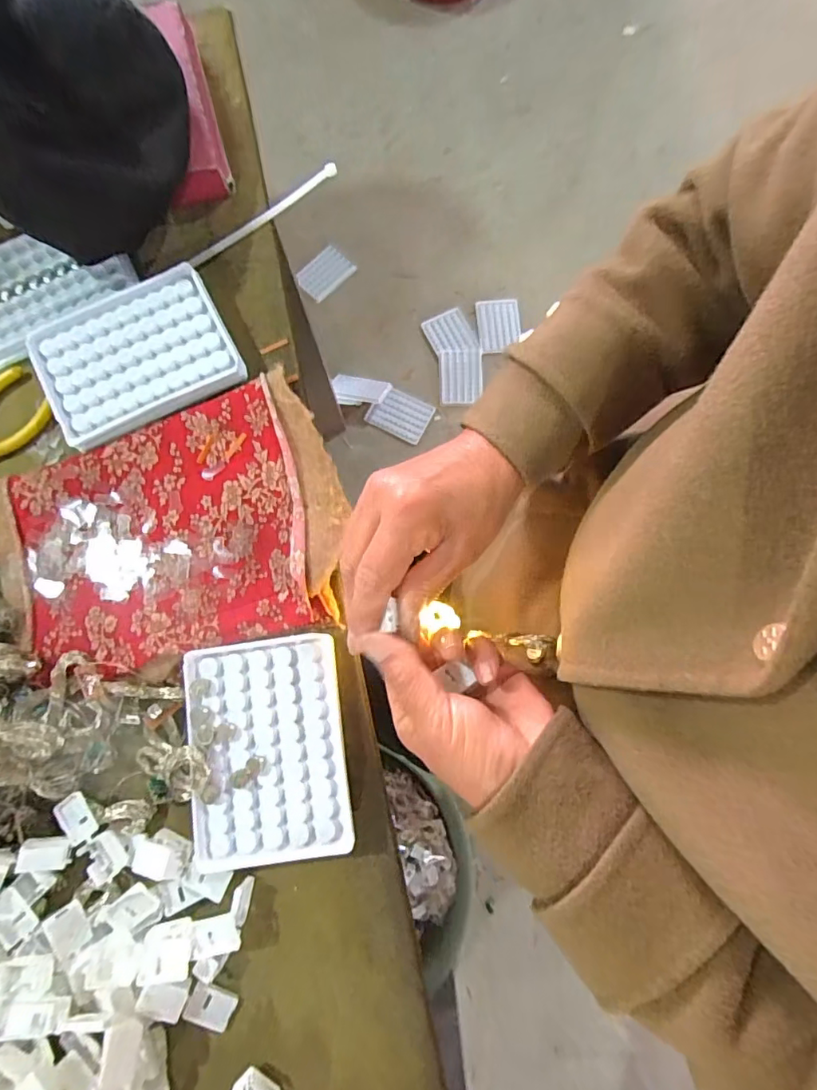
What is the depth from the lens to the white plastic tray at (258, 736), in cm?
32.2
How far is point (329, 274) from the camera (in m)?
1.163
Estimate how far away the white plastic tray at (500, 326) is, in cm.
115.6
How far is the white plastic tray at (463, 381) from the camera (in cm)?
113.7
